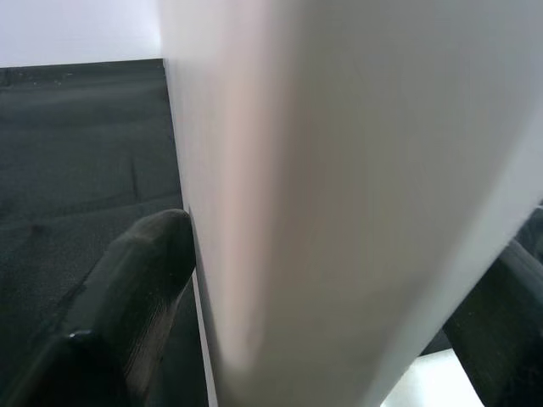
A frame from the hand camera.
Let me know the depth of the spot at pixel column 121, row 270. (in centimetres) A rough figure will do. Leave out the unit.
6
Let me know the depth of the spot at pixel column 296, row 358. (in centimetres) A rough figure will do. Leave out the unit.
6
Let me know the depth of the spot at pixel column 408, row 303. (in centimetres) A rough figure will do. Leave out the unit.
6
Let me know the depth of the spot at pixel column 277, row 376. (in centimetres) A rough figure will do. Leave out the unit.
7
Let me know the depth of the spot at pixel column 491, row 328. (in centimetres) A rough figure will do. Leave out the unit.
6
